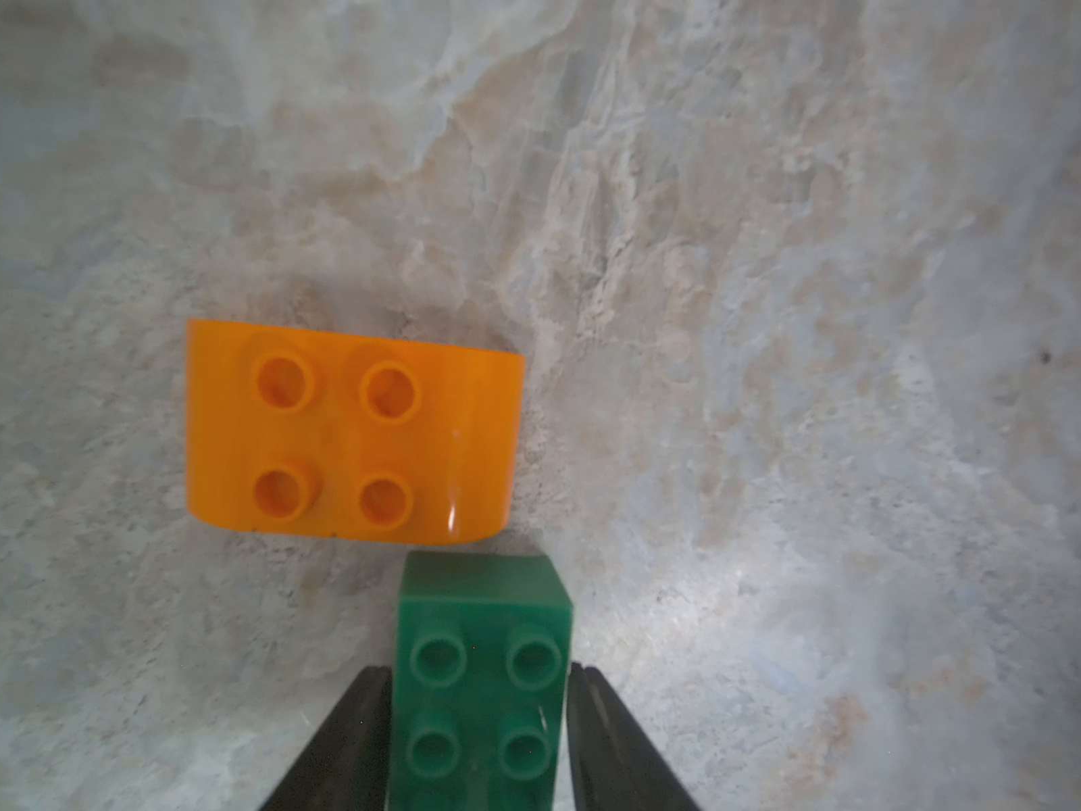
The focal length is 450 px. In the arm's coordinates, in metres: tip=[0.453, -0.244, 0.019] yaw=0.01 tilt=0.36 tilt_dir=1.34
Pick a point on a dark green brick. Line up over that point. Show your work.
Dark green brick: at (483, 632)
Going straight down, the gripper lands at: (482, 683)
Error right in the picture ~ -0.002 m
Error up in the picture ~ 0.020 m
Picture right, in the arm's axes = (cos(yaw), sin(yaw)) = (cos(0.01), sin(0.01)) = (1.000, 0.010)
Picture up, in the arm's axes = (-sin(yaw), cos(yaw)) = (-0.010, 1.000)
Move = error right * picture right + error up * picture up = -0.002 * (1.000, 0.010) + 0.020 * (-0.010, 1.000) = (-0.002, 0.020) m
Goal = tip + move = (0.453, -0.244) + (-0.002, 0.020) = (0.451, -0.224) m
Length of the move = sqrt((-0.002)**2 + 0.020**2) = 0.02010 m
Lined up to begin with (within 0.02 m)? 0.02010 >= 0.02, so no
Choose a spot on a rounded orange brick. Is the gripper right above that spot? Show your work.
Rounded orange brick: at (348, 429)
Going straight down, the gripper lands at: (482, 683)
Error right in the picture ~ -0.022 m
Error up in the picture ~ 0.053 m
Picture right, in the arm's axes = (cos(yaw), sin(yaw)) = (cos(0.01), sin(0.01)) = (1.000, 0.010)
Picture up, in the arm's axes = (-sin(yaw), cos(yaw)) = (-0.010, 1.000)
Move = error right * picture right + error up * picture up = -0.022 * (1.000, 0.010) + 0.053 * (-0.010, 1.000) = (-0.023, 0.053) m
Goal = tip + move = (0.453, -0.244) + (-0.023, 0.053) = (0.430, -0.191) m
Length of the move = sqrt((-0.023)**2 + 0.053**2) = 0.058 m
Lined up (within 0.02 m)? 0.058 >= 0.02, so no
